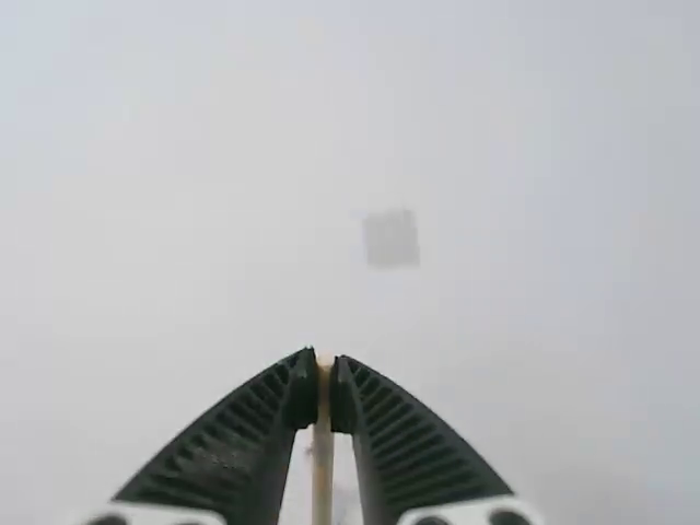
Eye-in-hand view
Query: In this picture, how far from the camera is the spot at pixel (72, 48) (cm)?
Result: 51.7 cm.
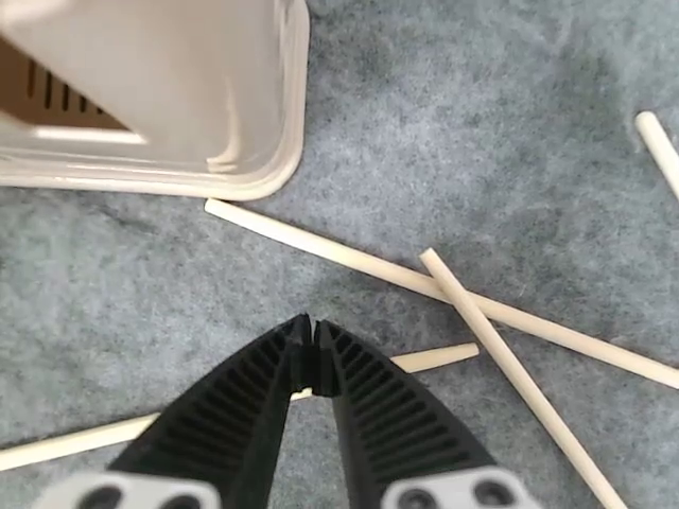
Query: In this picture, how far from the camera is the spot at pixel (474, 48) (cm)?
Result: 15.4 cm.
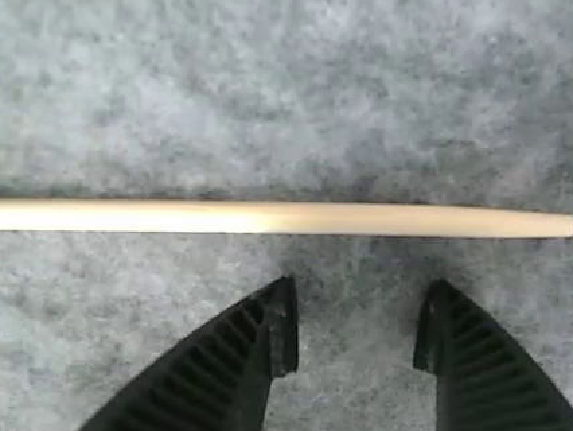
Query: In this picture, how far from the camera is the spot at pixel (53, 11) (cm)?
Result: 10.2 cm.
